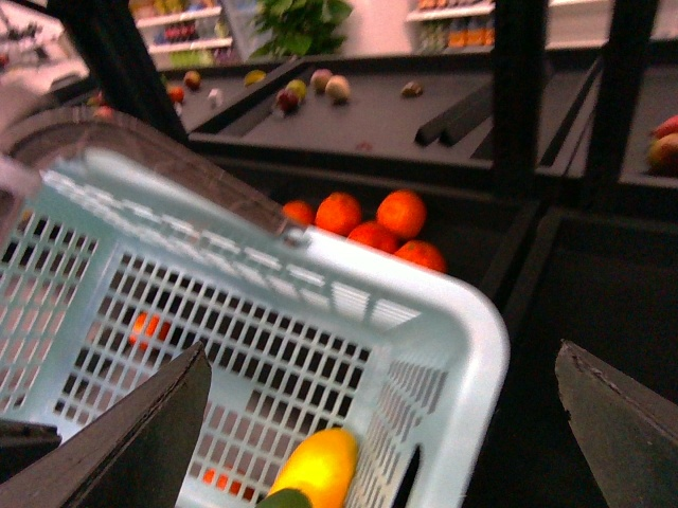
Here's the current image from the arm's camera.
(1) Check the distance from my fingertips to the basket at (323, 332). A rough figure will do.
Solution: The basket sits 0.33 meters from the gripper's fingertips.
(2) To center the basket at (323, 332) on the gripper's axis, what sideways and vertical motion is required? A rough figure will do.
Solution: It's 0.02 meters to the left and 0.21 meters down.
